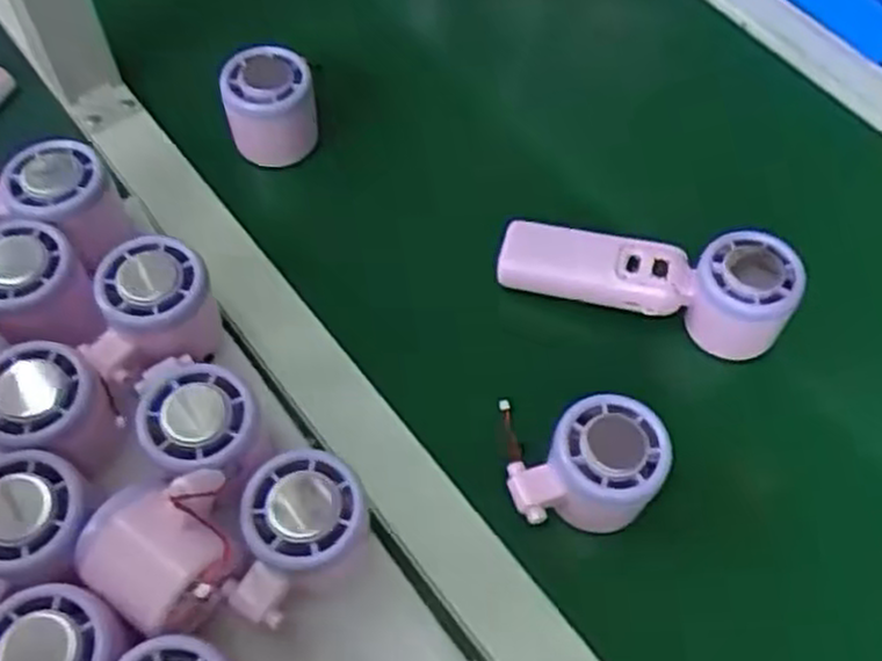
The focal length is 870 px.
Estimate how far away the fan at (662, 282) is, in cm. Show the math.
Edge pixels: (510, 221), (793, 314)
True size ~ 17.2 cm
Size in pixels = sqrt((793 - 510)**2 + (314 - 221)**2) = 298 px
Distance = focal length * true size / size in pixels = 870 * 17.2 / 298 = 50.2 cm
